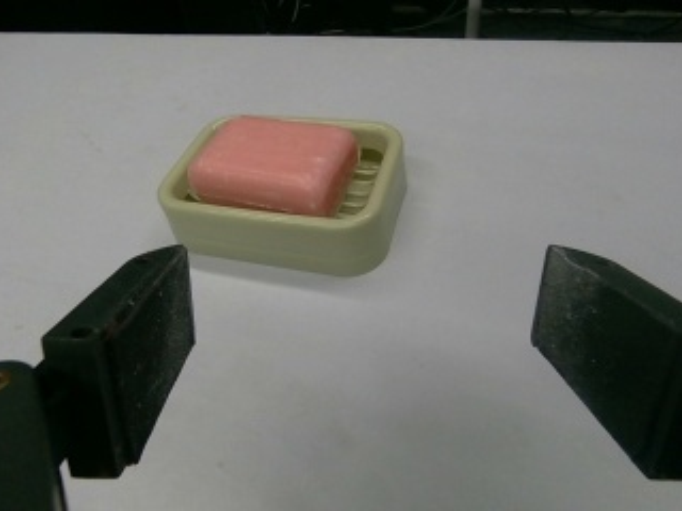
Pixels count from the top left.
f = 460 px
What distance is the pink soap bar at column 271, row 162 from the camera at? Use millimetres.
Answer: 223 mm
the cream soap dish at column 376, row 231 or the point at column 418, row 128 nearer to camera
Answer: the cream soap dish at column 376, row 231
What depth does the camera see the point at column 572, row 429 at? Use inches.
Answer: 7 in
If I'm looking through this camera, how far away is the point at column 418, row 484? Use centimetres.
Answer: 17 cm
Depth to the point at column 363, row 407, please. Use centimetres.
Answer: 19 cm
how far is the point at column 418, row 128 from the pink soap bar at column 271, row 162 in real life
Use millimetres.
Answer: 121 mm
